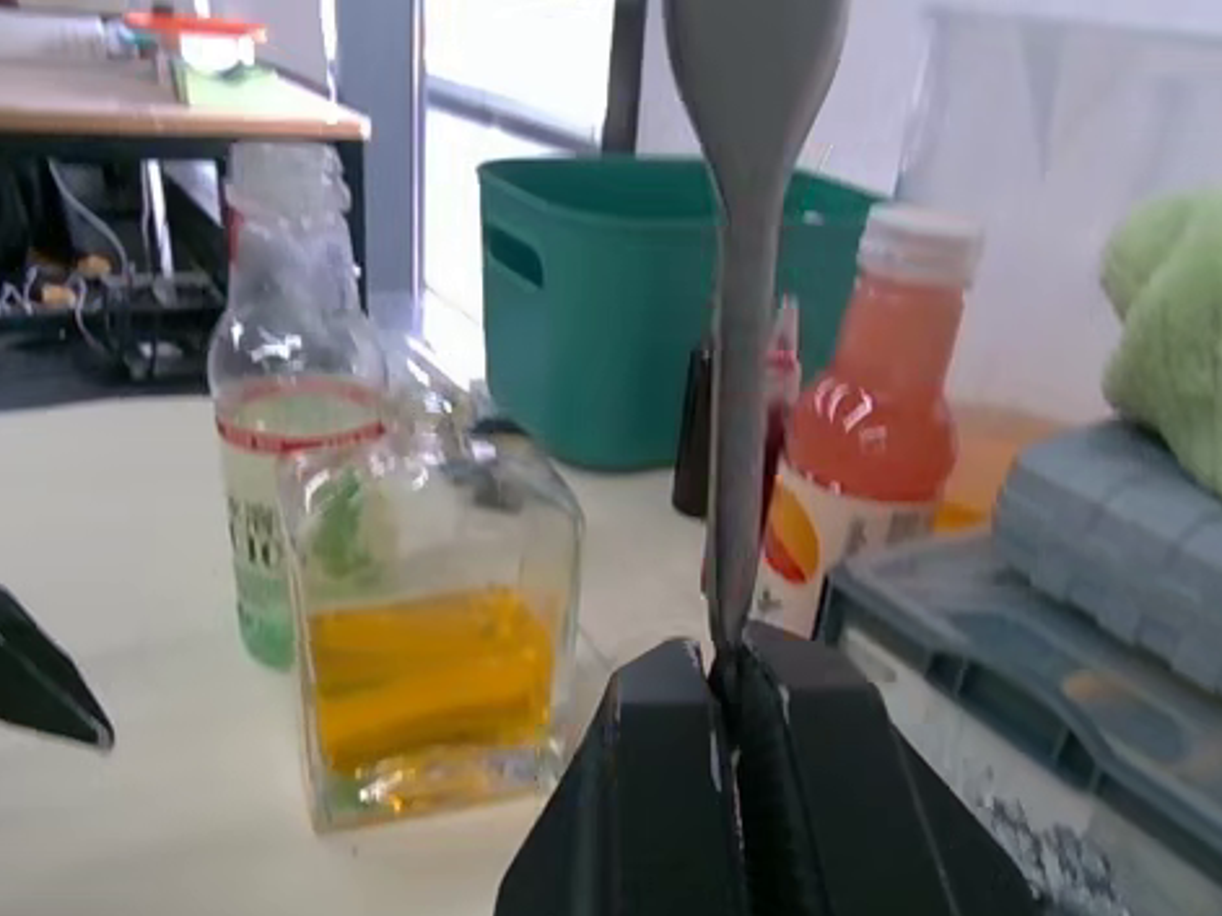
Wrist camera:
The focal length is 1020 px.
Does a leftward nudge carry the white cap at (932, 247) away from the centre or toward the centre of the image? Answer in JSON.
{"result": "toward the centre"}
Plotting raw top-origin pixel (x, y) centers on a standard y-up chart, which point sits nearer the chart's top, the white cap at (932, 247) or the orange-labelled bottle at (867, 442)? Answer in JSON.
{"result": "the orange-labelled bottle"}
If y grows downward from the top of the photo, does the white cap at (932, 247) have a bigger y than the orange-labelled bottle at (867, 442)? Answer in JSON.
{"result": "no"}
